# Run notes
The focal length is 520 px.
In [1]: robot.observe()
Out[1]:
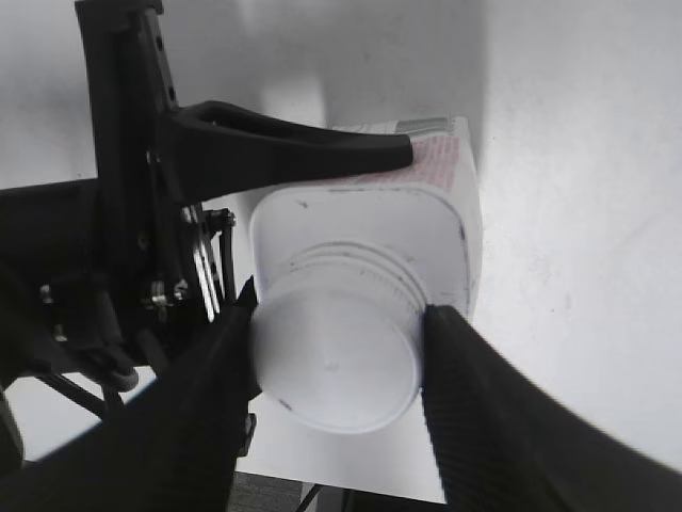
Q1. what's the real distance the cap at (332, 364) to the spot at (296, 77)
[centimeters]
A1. 13.3

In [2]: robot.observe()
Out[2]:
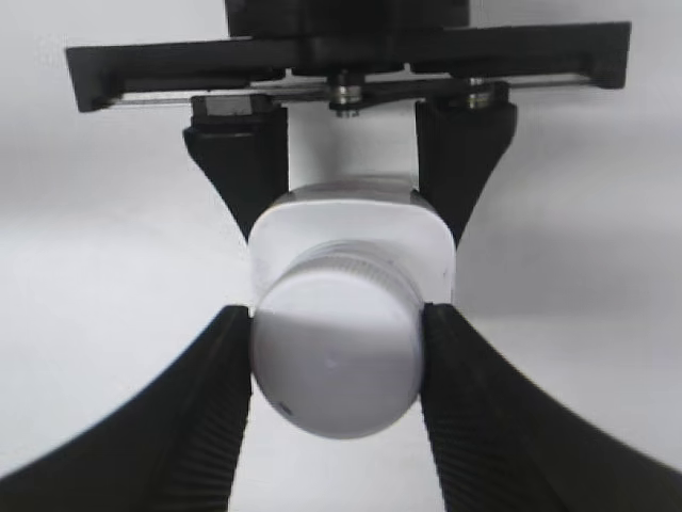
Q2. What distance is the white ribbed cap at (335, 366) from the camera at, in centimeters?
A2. 11.2

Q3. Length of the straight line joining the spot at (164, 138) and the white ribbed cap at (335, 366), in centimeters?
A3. 16.3

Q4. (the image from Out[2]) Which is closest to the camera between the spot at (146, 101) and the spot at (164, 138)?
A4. spot at (146, 101)

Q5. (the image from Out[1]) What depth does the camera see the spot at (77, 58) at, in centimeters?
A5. 23.7

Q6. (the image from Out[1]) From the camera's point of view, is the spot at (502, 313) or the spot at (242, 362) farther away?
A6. spot at (502, 313)

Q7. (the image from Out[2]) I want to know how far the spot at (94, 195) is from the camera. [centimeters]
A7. 24.1

